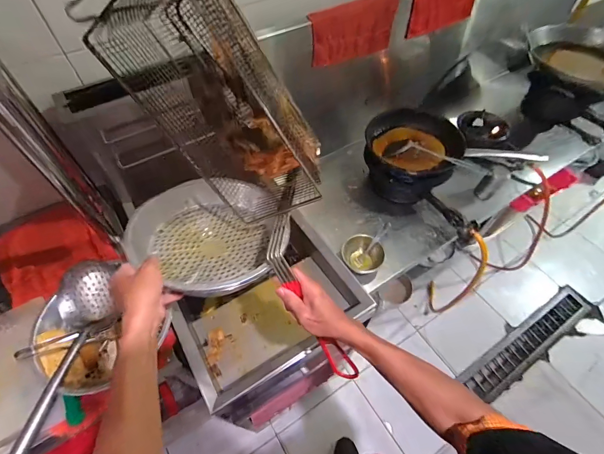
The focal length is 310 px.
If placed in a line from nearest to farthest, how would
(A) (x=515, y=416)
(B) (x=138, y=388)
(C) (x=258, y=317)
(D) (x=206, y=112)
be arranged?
(B) (x=138, y=388), (D) (x=206, y=112), (C) (x=258, y=317), (A) (x=515, y=416)

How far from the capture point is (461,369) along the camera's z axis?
151.1 cm

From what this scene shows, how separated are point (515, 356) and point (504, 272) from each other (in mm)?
420

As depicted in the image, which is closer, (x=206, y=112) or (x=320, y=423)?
(x=206, y=112)

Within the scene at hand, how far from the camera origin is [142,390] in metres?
0.334

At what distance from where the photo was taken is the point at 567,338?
1.586 m

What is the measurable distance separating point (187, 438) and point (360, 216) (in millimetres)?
1150

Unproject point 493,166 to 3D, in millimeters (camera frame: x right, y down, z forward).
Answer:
(659, -206, 1111)

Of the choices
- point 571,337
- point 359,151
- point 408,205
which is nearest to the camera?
point 408,205

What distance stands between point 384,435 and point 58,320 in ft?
4.237

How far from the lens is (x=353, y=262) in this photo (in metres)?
0.980

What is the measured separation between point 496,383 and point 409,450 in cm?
55.9

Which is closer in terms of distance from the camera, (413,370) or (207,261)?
(413,370)

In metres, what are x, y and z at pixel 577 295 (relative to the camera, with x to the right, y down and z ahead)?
(1.495, 0.378, 1.731)

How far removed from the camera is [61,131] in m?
0.743

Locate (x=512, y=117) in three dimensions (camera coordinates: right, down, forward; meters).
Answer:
(1.014, -0.524, 1.563)

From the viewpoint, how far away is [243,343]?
2.376ft

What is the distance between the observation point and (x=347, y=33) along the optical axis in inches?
39.28

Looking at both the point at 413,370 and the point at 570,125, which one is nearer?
the point at 413,370

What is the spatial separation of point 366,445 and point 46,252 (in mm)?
1347

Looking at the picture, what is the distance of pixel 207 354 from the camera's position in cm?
70.3

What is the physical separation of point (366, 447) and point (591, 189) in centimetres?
221.5

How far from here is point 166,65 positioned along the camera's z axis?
46.2 centimetres
